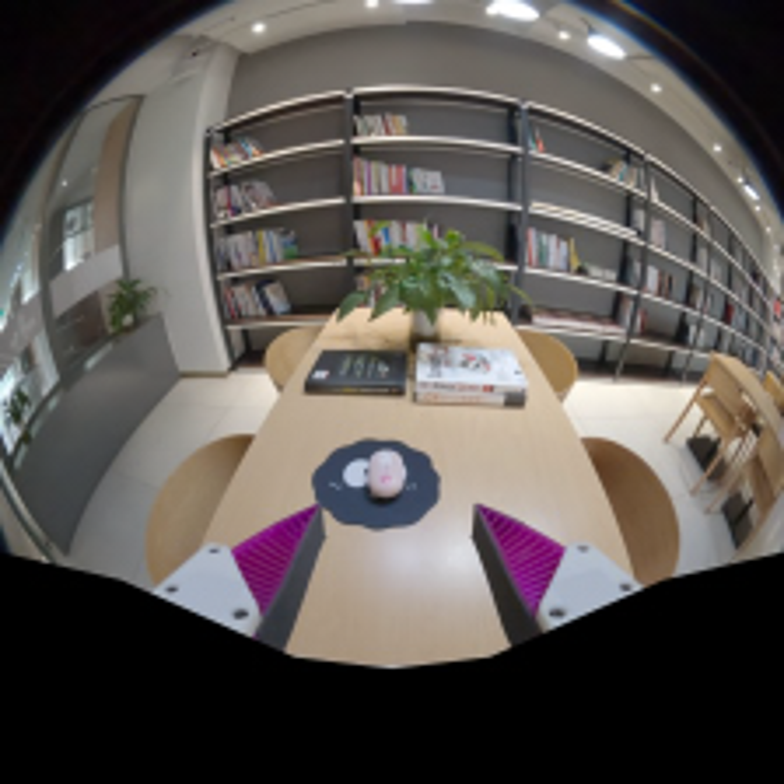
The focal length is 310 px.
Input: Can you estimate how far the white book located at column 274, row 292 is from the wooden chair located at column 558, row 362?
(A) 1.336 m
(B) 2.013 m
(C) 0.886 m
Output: B
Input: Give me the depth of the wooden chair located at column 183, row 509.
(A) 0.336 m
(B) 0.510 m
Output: B
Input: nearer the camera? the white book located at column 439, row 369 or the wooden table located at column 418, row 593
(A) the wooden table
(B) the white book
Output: A
